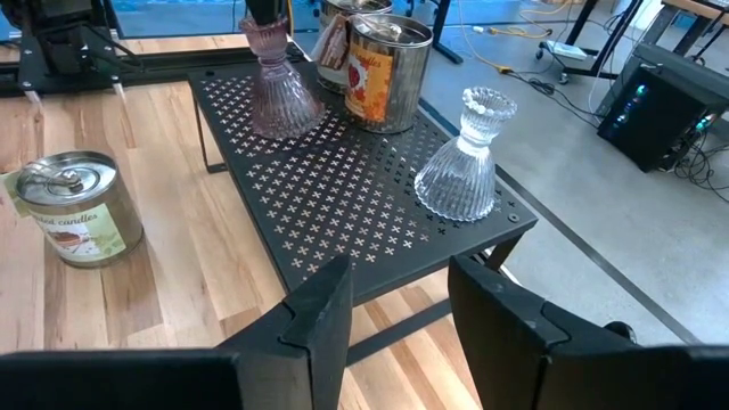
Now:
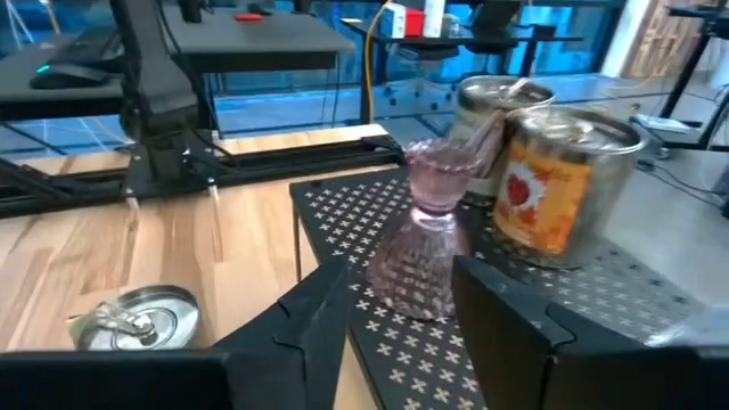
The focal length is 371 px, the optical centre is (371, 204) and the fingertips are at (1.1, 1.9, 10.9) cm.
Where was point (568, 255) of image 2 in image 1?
[389, 123]
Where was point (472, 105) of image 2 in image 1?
[328, 10]
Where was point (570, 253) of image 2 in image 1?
[390, 121]
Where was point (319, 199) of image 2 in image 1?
[212, 85]
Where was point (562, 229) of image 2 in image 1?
[381, 103]
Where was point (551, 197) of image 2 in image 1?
[371, 79]
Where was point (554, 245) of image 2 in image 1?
[378, 115]
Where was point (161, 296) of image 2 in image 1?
[81, 160]
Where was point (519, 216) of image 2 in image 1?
[355, 95]
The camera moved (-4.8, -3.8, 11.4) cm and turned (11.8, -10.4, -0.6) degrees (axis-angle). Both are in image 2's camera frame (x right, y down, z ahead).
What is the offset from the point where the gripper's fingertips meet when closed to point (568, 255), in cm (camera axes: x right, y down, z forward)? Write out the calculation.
Match in image 1: (389, 123)
Lens distortion: small
With the camera's turn undone = (389, 123) rotated by (-11.8, 10.4, 0.6) degrees = (457, 200)
Shift in x = 457 - 568 = -111 px
Pixels from centre = 457 - 371 = 86 px
Depth = (focal length * move right - pixels from centre * move ahead) / shift = (371 * (-4.8) - 86 * 11.4) / (-111) = (-1780.8 - 980.4) / (-111) = -2761.2 / (-111) = 24.9 cm
Right of the camera ≈ 13.4 cm
Down from the camera ≈ 3.4 cm
From the fingertips = (right, down, depth) - fingertips = (13.4, 3.4, 24.9) - (1.1, 1.9, 10.9) = (12.3, 1.5, 14.0) cm
Between the fingers? no
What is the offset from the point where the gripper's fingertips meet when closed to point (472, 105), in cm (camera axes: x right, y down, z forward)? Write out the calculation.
Match in image 1: (328, 10)
Lens distortion: small
With the camera's turn undone = (328, 10) rotated by (-11.8, 10.4, 0.6) degrees = (398, 100)
Shift in x = 398 - 472 = -74 px
Pixels from centre = 398 - 371 = 27 px
Depth = (focal length * move right - pixels from centre * move ahead) / shift = (371 * (-4.8) - 27 * 11.4) / (-74) = (-1780.8 - 307.8) / (-74) = -2088.6 / (-74) = 28.2 cm
Right of the camera = (x - centre x) * depth / focal length = (472 - 371) * 28.2 / 371 = 7.7 cm
Down from the camera = (y - centre y) * depth / focal length = (105 - 204) * 28.2 / 371 = -7.5 cm
From the fingertips = (right, down, depth) - fingertips = (7.7, -7.5, 28.2) - (1.1, 1.9, 10.9) = (6.6, -9.4, 17.3) cm
Between the fingers? no
